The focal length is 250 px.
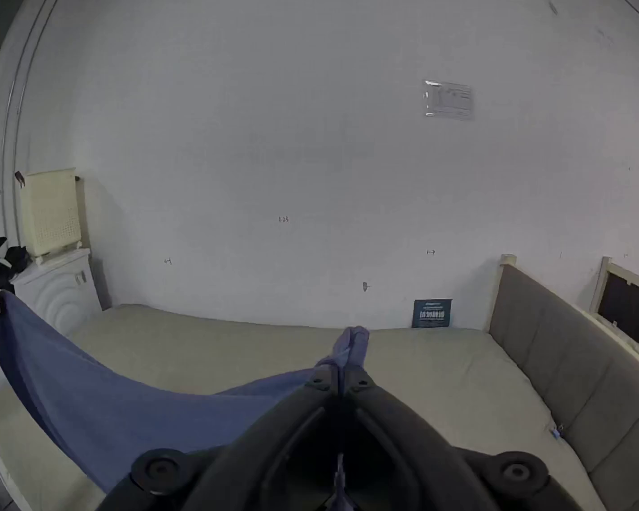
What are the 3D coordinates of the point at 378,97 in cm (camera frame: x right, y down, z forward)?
(21.8, -61.5, 85.1)

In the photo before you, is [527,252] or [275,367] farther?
[527,252]

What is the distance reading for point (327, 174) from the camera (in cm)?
96.1

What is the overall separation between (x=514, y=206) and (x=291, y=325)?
1148mm

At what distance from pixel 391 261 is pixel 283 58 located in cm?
97.4

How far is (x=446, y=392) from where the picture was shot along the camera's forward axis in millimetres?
639

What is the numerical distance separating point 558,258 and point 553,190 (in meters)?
0.349

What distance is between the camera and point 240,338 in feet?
3.295

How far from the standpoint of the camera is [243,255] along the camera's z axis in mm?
1099

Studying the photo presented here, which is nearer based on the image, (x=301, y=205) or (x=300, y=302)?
(x=301, y=205)

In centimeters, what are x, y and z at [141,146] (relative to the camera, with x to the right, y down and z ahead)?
(-91.6, -54.6, 102.7)

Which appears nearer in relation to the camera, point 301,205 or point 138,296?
point 301,205

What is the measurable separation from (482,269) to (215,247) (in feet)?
3.959

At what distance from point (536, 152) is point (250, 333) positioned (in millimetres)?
1510

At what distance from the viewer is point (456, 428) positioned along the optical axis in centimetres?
50.1

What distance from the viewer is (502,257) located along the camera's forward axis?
899mm

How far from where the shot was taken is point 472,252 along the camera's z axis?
959 millimetres

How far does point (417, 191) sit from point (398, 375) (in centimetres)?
69.0

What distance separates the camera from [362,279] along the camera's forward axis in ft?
3.463

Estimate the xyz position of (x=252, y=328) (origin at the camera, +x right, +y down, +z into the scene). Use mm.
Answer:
(-303, 324, 1091)

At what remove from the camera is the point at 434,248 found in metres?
0.980
